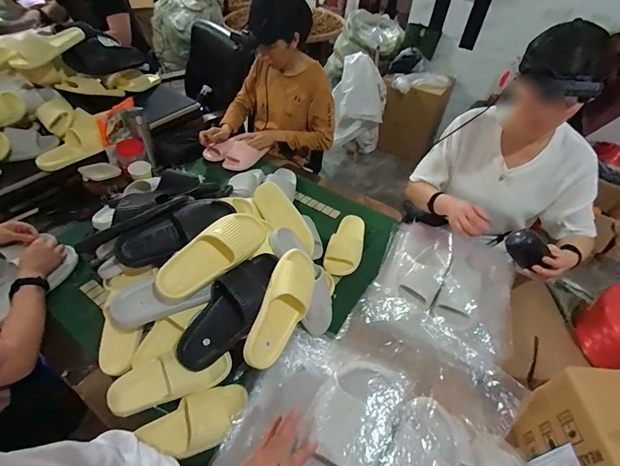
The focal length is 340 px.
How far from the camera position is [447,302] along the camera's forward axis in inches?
33.34

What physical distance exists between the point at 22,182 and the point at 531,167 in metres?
1.438

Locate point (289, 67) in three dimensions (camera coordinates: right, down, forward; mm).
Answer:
(-76, -599, 1223)

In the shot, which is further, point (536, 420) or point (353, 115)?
point (353, 115)

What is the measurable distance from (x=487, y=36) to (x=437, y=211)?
1.603 m

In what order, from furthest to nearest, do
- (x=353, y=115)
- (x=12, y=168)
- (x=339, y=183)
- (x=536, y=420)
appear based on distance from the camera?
(x=339, y=183), (x=353, y=115), (x=12, y=168), (x=536, y=420)

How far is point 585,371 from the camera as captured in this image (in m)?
0.574

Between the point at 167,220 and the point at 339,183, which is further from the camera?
the point at 339,183

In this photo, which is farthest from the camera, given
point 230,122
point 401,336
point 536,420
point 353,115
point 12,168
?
point 353,115

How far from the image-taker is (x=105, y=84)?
1.224 meters

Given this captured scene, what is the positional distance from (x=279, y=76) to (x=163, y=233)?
0.799 metres

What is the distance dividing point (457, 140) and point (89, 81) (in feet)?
4.014

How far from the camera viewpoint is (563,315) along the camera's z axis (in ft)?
3.030

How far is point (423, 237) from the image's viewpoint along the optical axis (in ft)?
3.437

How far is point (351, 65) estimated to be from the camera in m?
1.847

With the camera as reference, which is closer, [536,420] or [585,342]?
[536,420]

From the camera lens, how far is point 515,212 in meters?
1.004

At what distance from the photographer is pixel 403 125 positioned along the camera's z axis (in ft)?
7.084

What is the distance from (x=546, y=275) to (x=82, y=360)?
1068mm

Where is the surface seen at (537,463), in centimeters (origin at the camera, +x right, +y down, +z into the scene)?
(41.8, 42.4, 62.2)

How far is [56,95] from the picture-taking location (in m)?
1.119

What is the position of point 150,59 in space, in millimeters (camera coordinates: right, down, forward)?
(-891, -970, 1893)

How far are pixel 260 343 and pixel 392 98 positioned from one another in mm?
1850
